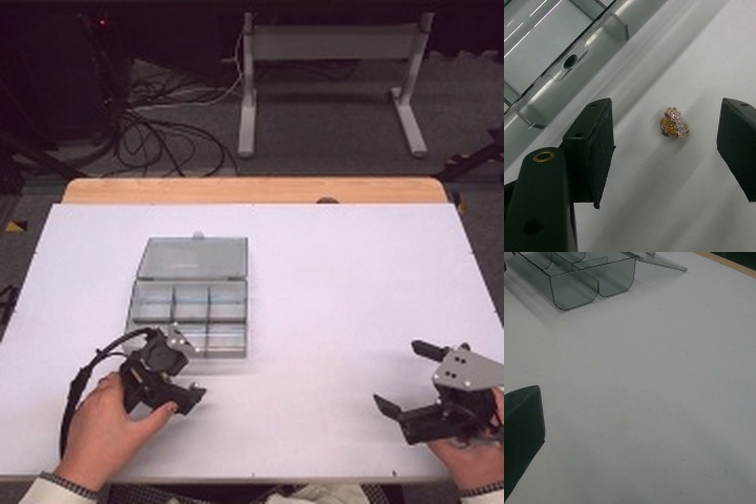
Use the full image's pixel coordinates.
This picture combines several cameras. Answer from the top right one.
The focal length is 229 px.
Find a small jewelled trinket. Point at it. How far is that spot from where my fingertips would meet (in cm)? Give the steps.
Where the fingertips would meet: pixel (670, 130), depth ≈ 11.2 cm
Small jewelled trinket: pixel (674, 123), depth ≈ 11.8 cm
Forward = object depth - fingertip depth = 11.8 - 11.2 = 0.6 cm
Right of the fingertips ≈ 0.3 cm
Down from the fingertips ≈ -0.3 cm
Distance = √(forward² + right² + down²) = √(0.6² + 0.3² + (-0.3)²) = 0.7 cm
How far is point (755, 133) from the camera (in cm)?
7.2
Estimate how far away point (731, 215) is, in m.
0.117
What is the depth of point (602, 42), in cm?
9.7
